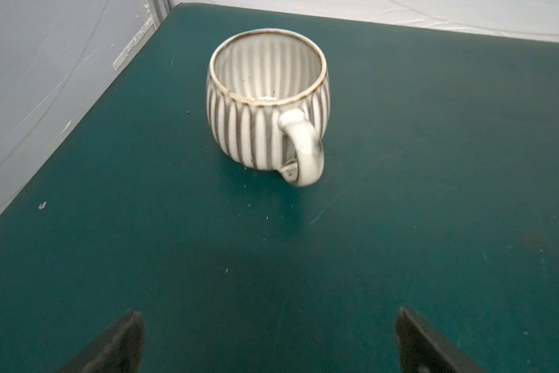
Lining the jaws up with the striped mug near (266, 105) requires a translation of 0.003m to the left and 0.054m up.
